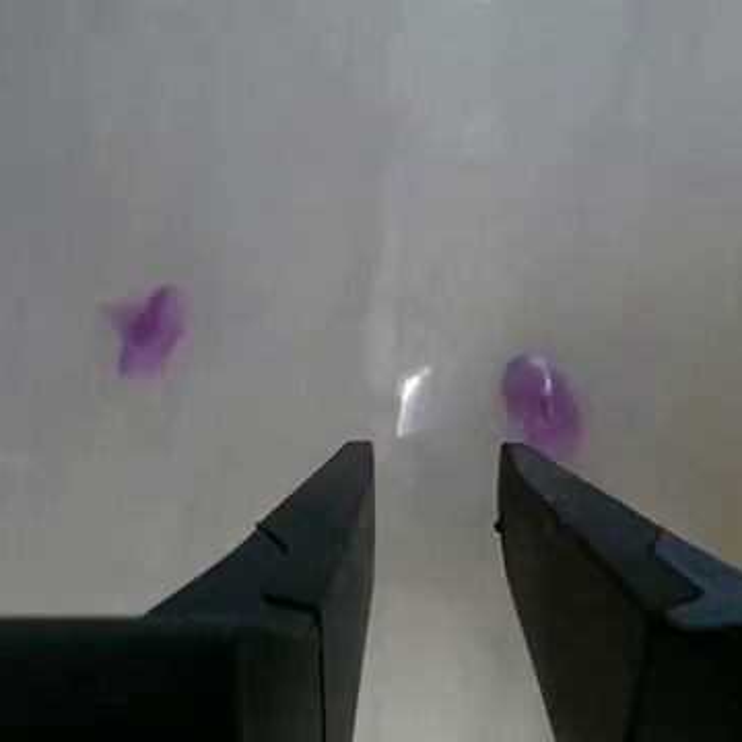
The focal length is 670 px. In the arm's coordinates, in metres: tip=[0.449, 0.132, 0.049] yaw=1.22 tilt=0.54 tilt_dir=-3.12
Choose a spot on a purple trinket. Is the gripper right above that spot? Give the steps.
Purple trinket: pixel (543, 402)
Where the gripper would land: (475, 474)
Gap right in the picture ≈ 0.016 m
Gap up in the picture ≈ 0.015 m
Picture right, in the arm's axes = (cos(yaw), sin(yaw)) = (cos(1.22), sin(1.22)) = (0.344, 0.939)
Picture up, in the arm's axes = (-sin(yaw), cos(yaw)) = (-0.939, 0.344)
Move = gap right × picture right + gap up × picture up = 0.016 × (0.344, 0.939) + 0.015 × (-0.939, 0.344) = (-0.009, 0.020) m
Target = tip + move = (0.449, 0.132) + (-0.009, 0.020) = (0.440, 0.152) m
Distance to move = √((-0.009)² + 0.020²) = 0.022 m
Lined up (within 0.02 m)? 0.022 ≥ 0.02, so no
